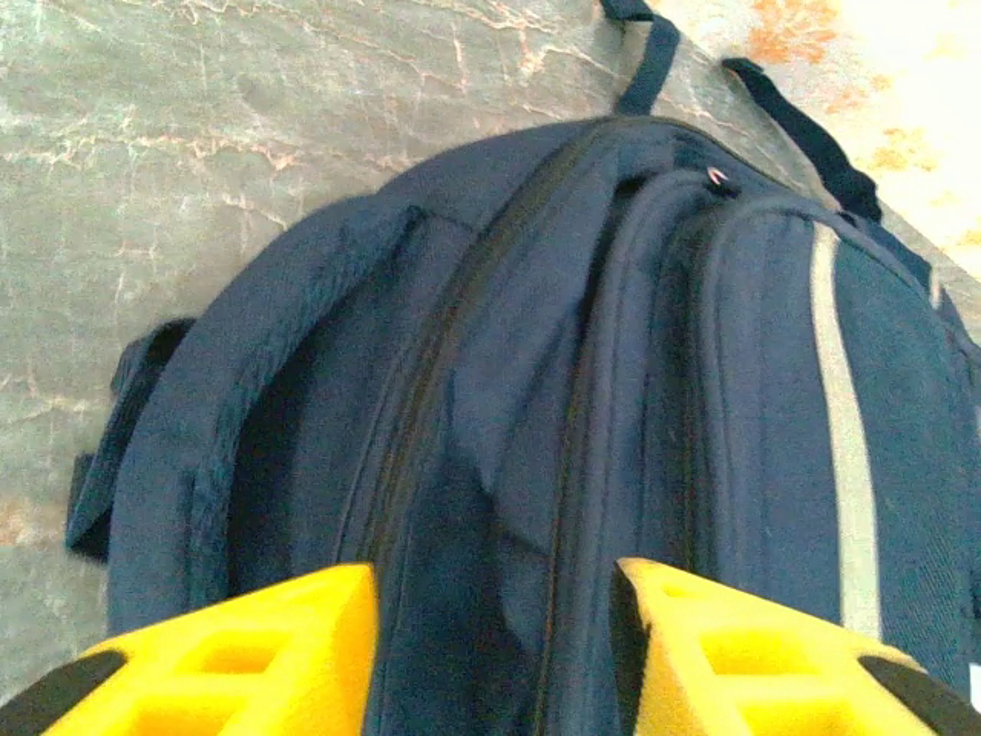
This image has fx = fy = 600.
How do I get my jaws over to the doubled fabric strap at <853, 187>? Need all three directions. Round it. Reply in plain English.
24 cm to the right, 1 cm up and 34 cm forward in the hand's frame.

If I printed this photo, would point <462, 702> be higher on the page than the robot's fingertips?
No.

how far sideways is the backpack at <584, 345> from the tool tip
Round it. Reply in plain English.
Approximately 2 cm to the right.

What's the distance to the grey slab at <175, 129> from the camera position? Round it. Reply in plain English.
Its depth is about 18 cm.

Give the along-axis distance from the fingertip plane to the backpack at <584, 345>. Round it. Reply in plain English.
Close to 6 cm.

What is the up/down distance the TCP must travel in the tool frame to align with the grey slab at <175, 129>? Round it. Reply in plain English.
6 cm up in the wrist view.

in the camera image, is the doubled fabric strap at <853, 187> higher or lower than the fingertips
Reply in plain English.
The doubled fabric strap at <853, 187> is higher in the camera image.

